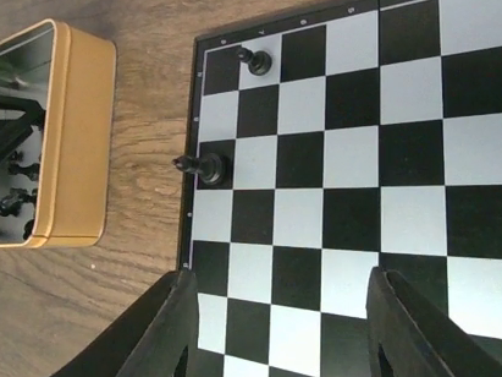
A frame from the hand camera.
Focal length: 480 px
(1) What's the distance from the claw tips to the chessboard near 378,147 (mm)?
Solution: 157 millimetres.
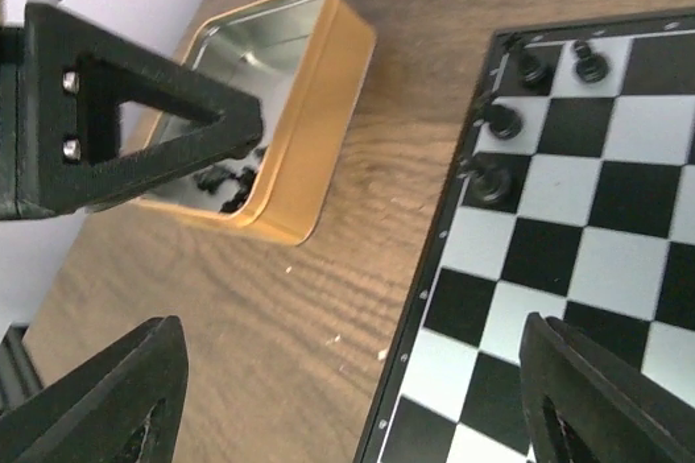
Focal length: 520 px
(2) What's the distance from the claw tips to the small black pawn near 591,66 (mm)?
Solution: 199 millimetres.
